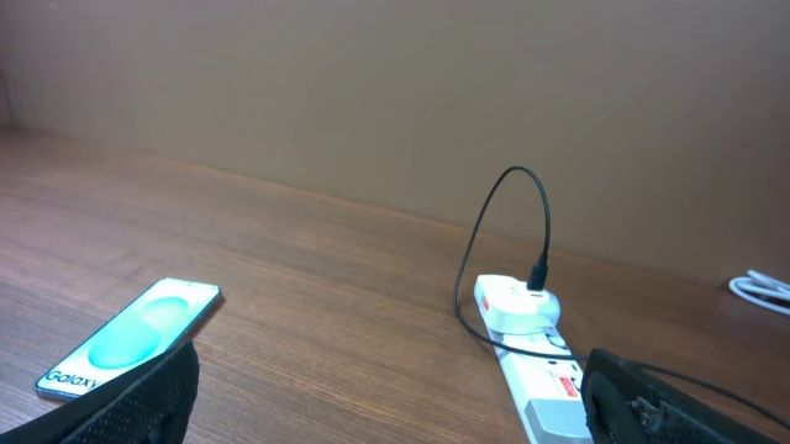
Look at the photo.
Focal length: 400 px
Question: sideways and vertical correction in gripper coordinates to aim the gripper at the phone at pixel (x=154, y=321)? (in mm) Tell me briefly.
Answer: It's 210 mm left and 155 mm down.

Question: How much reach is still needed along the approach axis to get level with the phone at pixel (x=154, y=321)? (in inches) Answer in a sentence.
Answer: Moving straight along its axis, the tool tip reaches the level of the phone at pixel (x=154, y=321) after 8.2 in.

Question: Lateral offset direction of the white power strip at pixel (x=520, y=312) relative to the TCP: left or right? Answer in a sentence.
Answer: Horizontally, the white power strip at pixel (x=520, y=312) is offset from the gripper to the right.

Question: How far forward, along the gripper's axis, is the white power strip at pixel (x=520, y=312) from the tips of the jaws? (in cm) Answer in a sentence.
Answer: Measured along the approach axis, the fingertips are short of the white power strip at pixel (x=520, y=312) by 21.6 cm.

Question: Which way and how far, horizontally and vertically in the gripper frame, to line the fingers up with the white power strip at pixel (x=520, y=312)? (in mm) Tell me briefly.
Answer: Go 112 mm right and 149 mm down.

